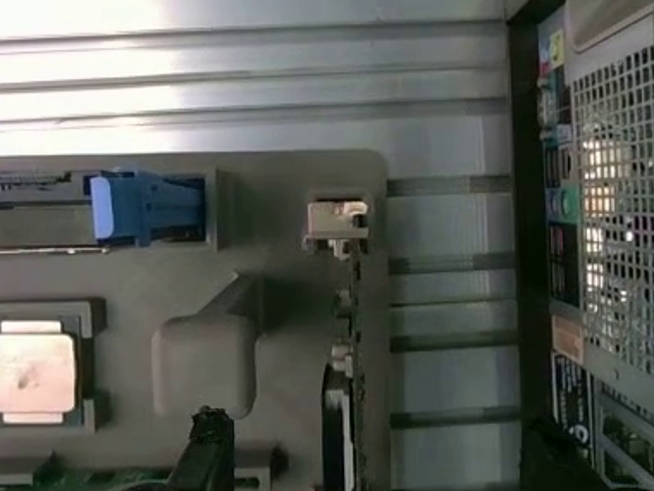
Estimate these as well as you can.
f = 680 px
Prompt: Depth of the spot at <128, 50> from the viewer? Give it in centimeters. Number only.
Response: 33.6

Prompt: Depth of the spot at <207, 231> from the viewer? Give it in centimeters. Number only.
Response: 29.9

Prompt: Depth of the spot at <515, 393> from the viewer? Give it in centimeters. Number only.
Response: 34.8

